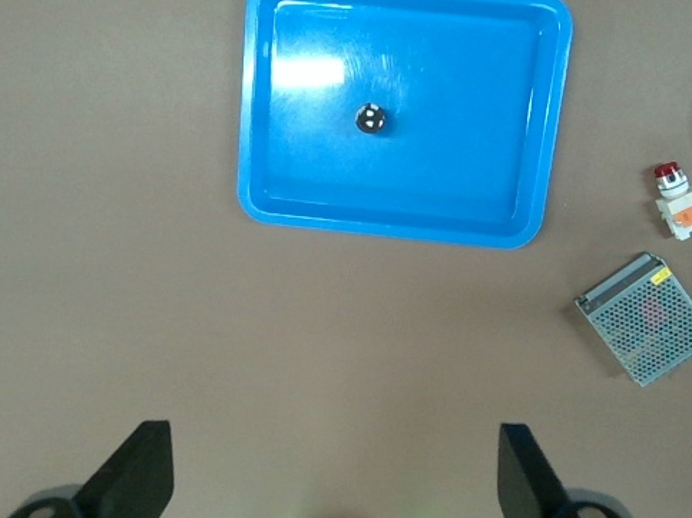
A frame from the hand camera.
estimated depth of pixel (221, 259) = 662mm
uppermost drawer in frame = N
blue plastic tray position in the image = (552, 110)
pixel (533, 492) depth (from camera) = 117mm
